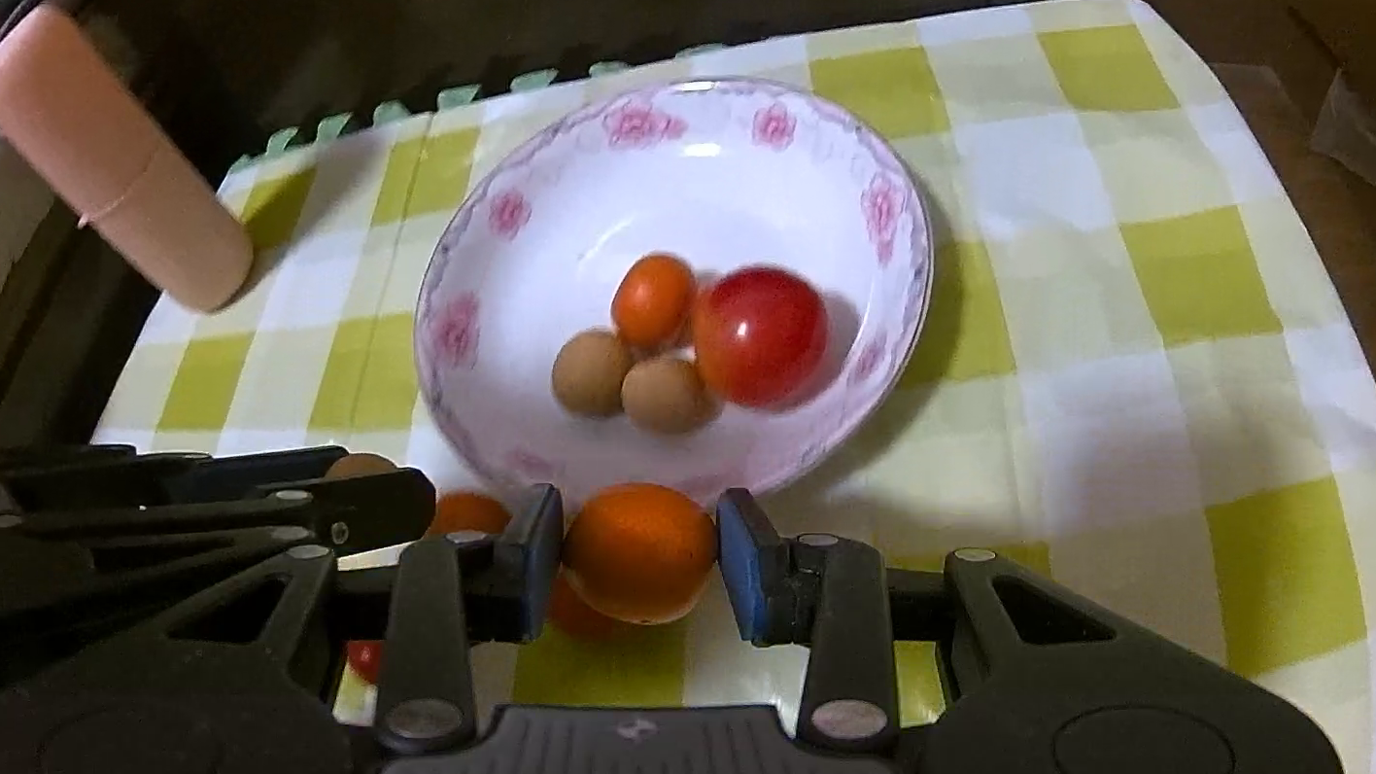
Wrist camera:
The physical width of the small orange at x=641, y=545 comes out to 3 centimetres.
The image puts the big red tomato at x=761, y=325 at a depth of 21 centimetres.
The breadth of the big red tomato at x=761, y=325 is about 4 centimetres.
